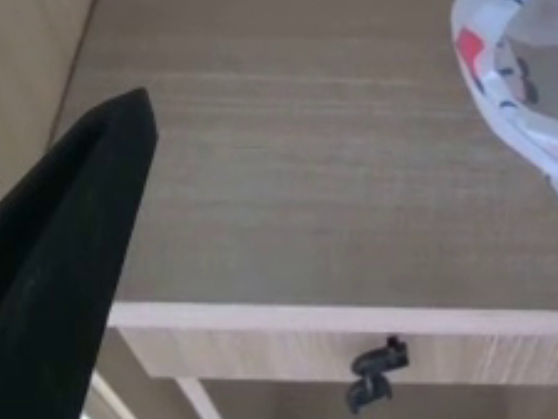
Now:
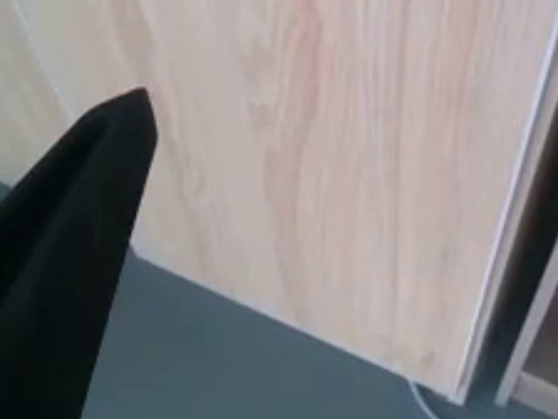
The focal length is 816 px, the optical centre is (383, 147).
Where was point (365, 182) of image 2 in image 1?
out of view
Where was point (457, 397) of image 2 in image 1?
out of view
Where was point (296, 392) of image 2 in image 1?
out of view
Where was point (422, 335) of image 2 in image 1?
out of view
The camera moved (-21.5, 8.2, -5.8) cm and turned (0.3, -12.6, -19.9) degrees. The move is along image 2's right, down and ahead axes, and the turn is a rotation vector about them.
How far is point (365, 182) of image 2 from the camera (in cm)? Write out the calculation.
In image 1: out of view, so can't triangulate
Depth by eye ~ 67.8 cm
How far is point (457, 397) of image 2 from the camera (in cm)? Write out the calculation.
In image 1: out of view, so can't triangulate
Depth by eye ~ 101.0 cm
